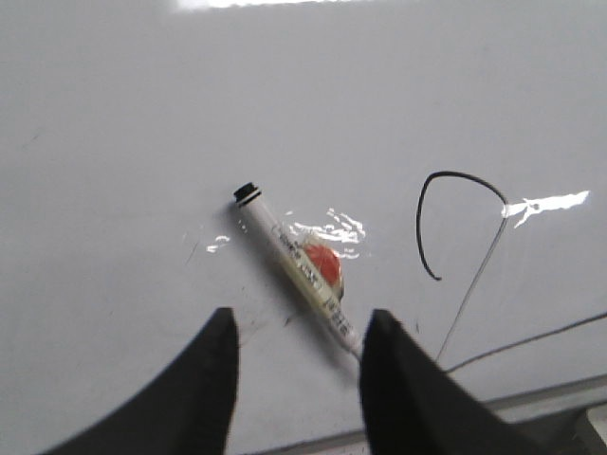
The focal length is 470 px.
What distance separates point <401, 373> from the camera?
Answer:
Around 8.5cm
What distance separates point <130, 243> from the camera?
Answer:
Around 25.4cm
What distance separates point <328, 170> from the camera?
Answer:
Around 28.3cm
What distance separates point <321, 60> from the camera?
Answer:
Around 27.7cm
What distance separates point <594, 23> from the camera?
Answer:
Around 33.0cm
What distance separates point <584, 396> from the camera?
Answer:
Around 33.6cm
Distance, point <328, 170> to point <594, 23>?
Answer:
Around 22.1cm
